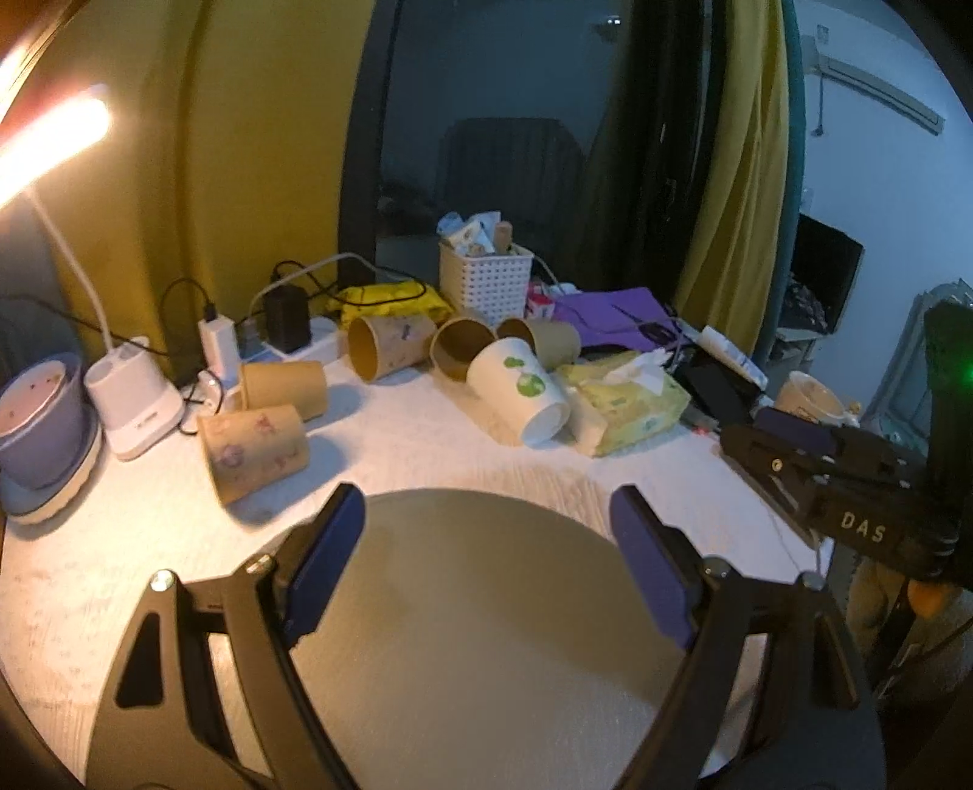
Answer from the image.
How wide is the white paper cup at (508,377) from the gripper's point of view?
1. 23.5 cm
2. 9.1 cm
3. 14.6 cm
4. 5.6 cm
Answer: 4. 5.6 cm
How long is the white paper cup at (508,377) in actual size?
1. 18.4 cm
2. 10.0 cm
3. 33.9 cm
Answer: 2. 10.0 cm
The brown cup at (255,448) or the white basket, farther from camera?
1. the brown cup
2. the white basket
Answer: 2. the white basket
